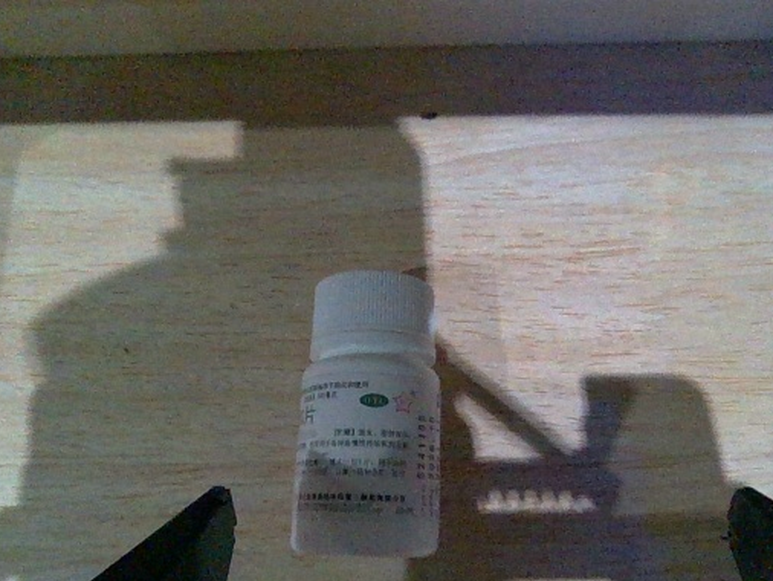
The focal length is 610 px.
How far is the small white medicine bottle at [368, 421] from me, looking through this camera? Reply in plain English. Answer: The small white medicine bottle at [368, 421] sits 118 mm from the camera.
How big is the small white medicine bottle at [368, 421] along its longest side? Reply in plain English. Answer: The longest measurement of the small white medicine bottle at [368, 421] is around 56 mm.
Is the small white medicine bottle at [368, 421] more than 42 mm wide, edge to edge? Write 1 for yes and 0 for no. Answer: 0
